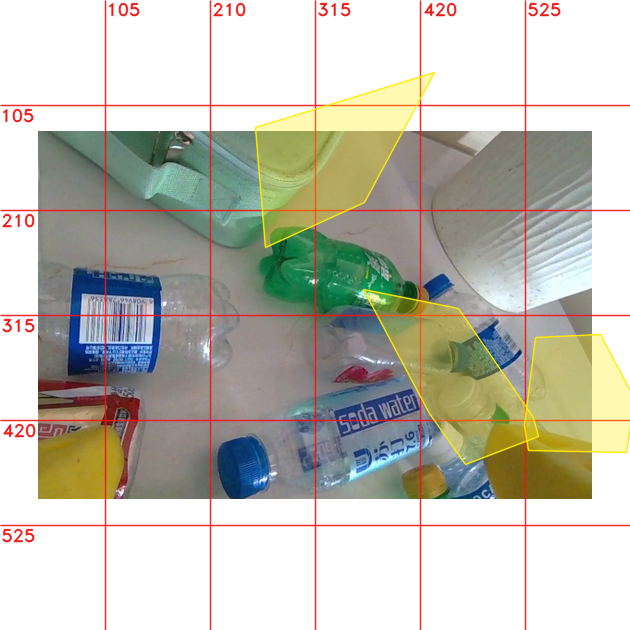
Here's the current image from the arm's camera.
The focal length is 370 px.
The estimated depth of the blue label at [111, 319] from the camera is 17.7 cm.
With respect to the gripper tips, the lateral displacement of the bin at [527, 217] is 25.2 cm right.
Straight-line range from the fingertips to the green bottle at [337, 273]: 19.9 cm.
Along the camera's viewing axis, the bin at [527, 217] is 39.9 cm out.
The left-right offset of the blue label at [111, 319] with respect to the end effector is 9.3 cm left.
